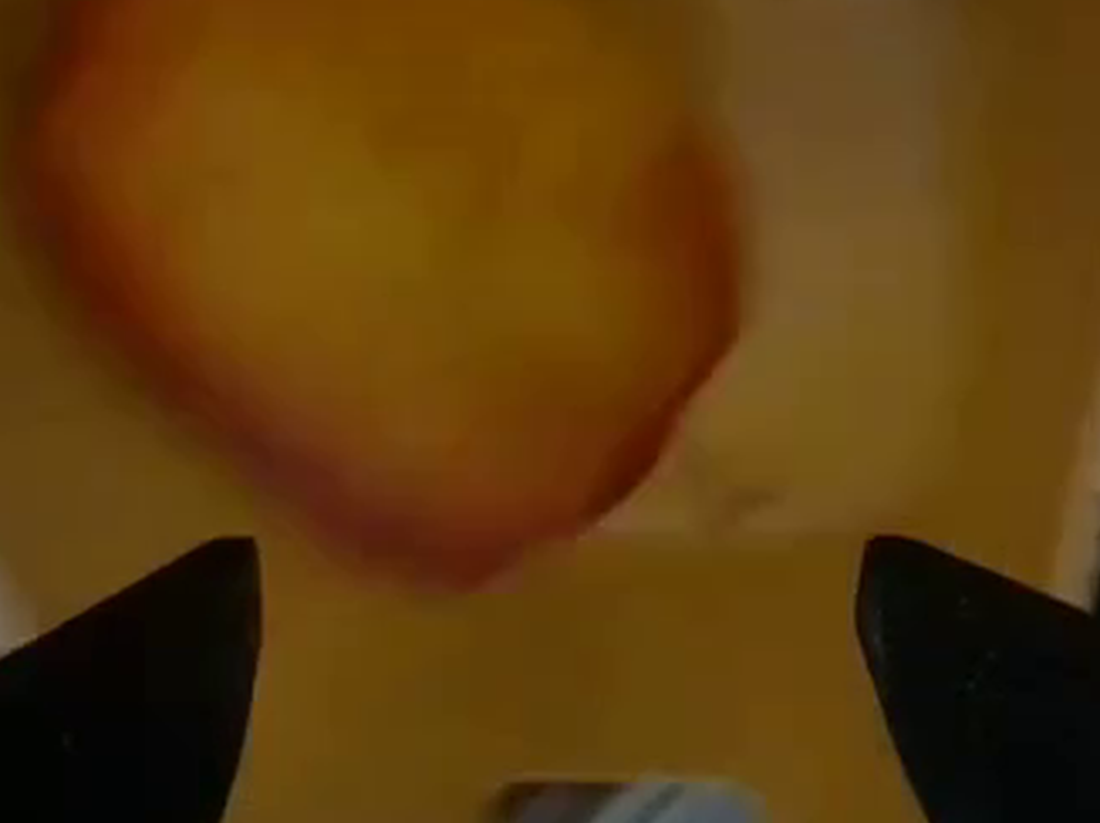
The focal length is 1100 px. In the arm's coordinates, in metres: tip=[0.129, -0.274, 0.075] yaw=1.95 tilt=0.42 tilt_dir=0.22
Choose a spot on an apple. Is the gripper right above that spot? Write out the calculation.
Apple: at (386, 258)
Going straight down, the gripper lands at: (578, 279)
Gap right in the image ≈ -0.026 m
Gap up in the image ≈ 0.006 m
Image right, in the arm's axes = (cos(yaw), sin(yaw)) = (cos(1.95), sin(1.95)) = (-0.370, 0.929)
Image up, in the arm's axes = (-sin(yaw), cos(yaw)) = (-0.929, -0.370)
Move = gap right * image right + gap up * image up = -0.026 * (-0.370, 0.929) + 0.006 * (-0.929, -0.370) = (0.004, -0.026) m
New position = tip + move = (0.129, -0.274) + (0.004, -0.026) = (0.133, -0.300) m
Distance to move = sqrt(0.004^2 + (-0.026)^2) = 0.026 m
Lined up (within 0.02 m)? 0.026 >= 0.02, so no
